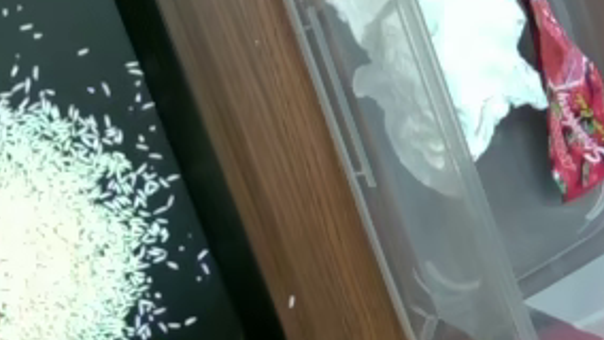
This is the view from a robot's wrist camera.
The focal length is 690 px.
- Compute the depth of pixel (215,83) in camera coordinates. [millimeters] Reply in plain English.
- It's 359 millimetres away.
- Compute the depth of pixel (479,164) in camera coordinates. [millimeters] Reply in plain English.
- It's 419 millimetres away.
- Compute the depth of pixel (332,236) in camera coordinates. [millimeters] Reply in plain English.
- It's 386 millimetres away.
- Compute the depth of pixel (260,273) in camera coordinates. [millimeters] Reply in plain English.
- It's 348 millimetres away.
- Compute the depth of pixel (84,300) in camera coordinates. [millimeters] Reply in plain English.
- It's 332 millimetres away.
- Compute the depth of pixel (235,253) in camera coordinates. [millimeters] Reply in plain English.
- It's 352 millimetres away.
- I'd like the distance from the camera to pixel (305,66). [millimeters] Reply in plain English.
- Maybe 378 millimetres.
